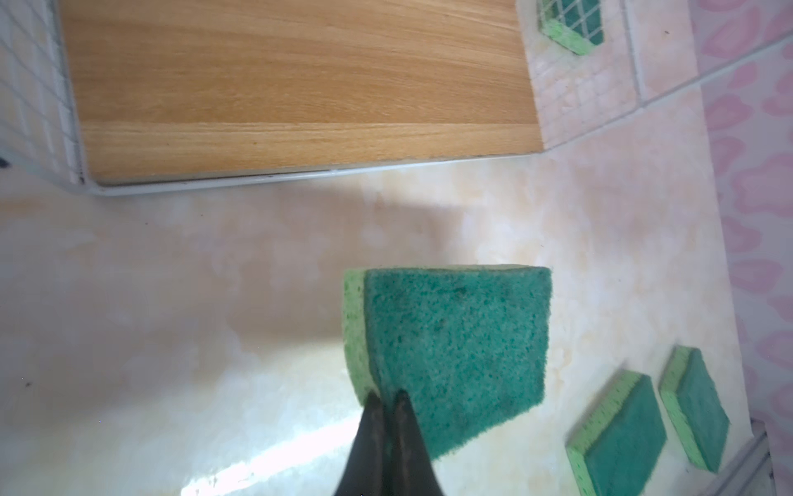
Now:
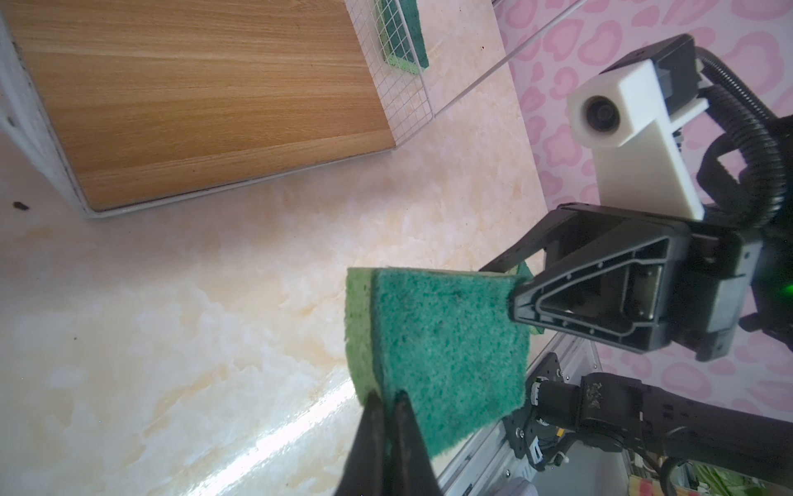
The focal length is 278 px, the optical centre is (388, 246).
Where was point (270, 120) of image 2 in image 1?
[377, 85]
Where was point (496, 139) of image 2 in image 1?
[671, 162]
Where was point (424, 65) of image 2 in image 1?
[596, 41]
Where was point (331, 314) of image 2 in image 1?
hidden
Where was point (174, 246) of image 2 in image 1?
[206, 254]
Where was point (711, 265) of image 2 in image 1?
out of view
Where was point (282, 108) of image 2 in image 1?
[397, 70]
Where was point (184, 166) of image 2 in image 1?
[241, 134]
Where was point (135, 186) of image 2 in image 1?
[164, 154]
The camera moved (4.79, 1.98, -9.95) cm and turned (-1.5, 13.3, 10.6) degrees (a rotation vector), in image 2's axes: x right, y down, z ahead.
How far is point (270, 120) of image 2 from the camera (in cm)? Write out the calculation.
In image 1: (377, 85)
Lens distortion: small, but non-square pixels can throw off triangulation
Estimated depth ~ 25.8 cm
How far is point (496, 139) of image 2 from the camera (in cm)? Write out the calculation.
In image 1: (671, 162)
Lens distortion: small
Without the rotation = (671, 162) rotated by (1.5, -13.3, -10.6) degrees = (549, 131)
Shift in x = 549 - 496 = 53 px
Pixels from centre = 549 - 388 = 161 px
Depth = (focal length * move right - pixels from centre * move ahead) / shift = (278 * 4.79 - 161 * (-9.95)) / 53 = (1331.62 - (-1601.95)) / 53 = 2933.57 / 53 = 55.4 cm
